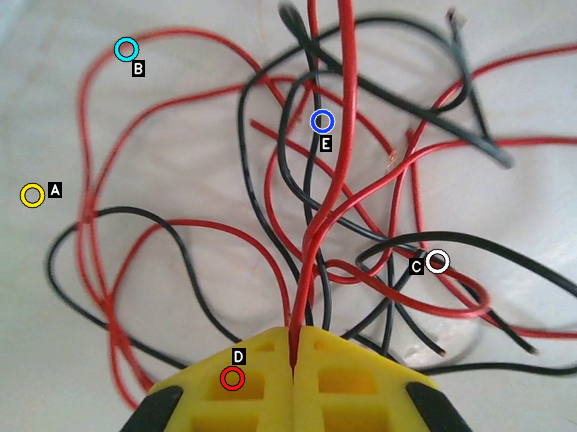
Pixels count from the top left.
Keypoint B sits 18.0 cm from the camera.
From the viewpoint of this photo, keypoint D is 7.2 cm away.
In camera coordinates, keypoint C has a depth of 16.4 cm.
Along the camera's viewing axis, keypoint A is 19.9 cm out.
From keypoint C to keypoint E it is 8.4 cm.
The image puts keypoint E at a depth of 16.8 cm.
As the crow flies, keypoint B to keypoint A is 9.9 cm.
